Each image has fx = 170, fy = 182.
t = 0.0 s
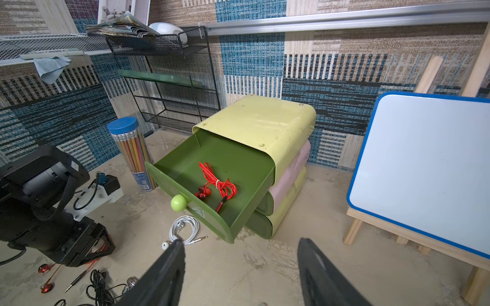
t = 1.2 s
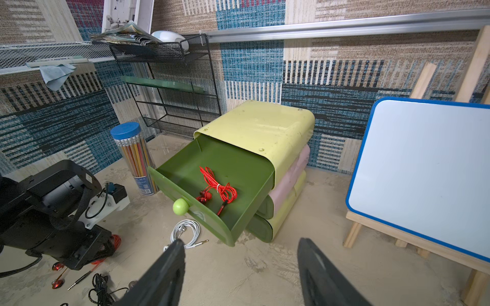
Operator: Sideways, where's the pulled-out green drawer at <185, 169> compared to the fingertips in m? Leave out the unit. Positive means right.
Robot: -0.126
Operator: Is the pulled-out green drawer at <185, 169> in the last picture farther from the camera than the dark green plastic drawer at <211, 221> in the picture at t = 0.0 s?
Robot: Yes
